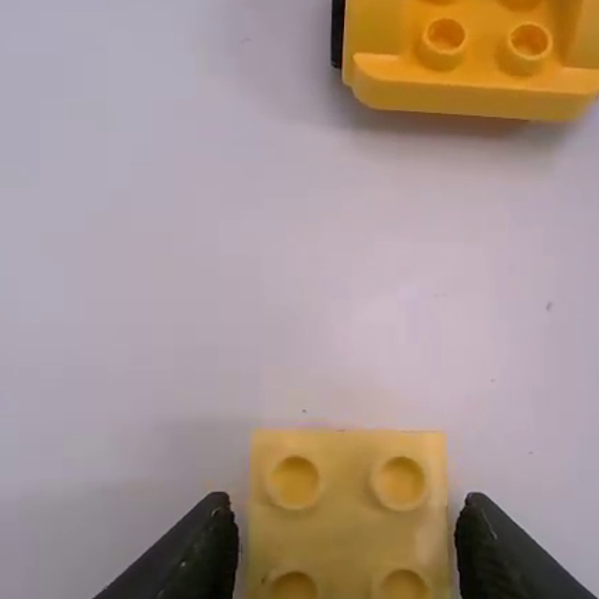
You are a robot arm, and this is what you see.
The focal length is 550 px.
The depth of the light yellow block near (350, 537) is 4 in.
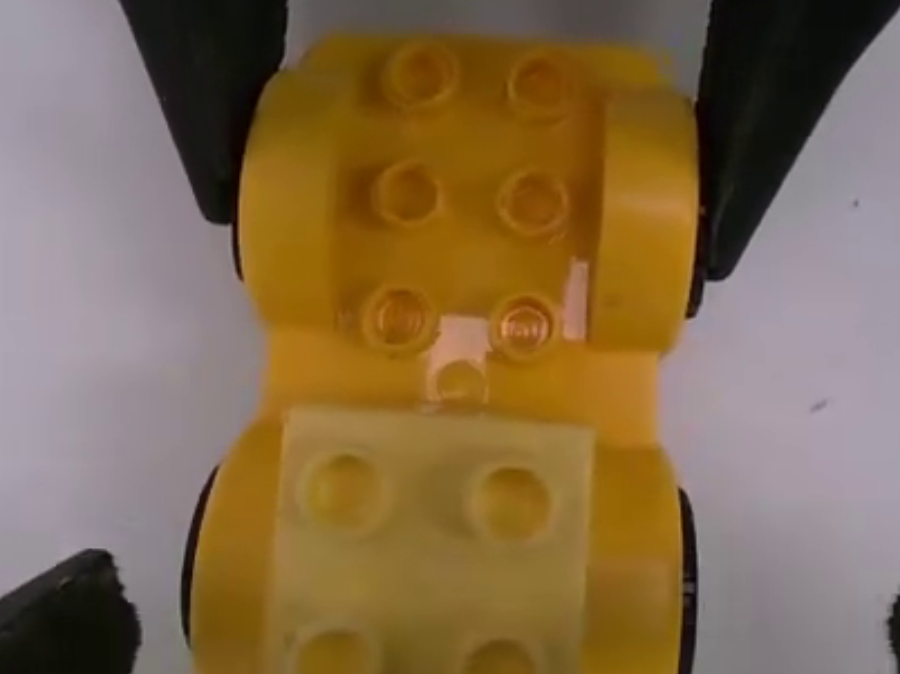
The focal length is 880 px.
The depth of the pale yellow studded block near (433, 531) is 4 in.
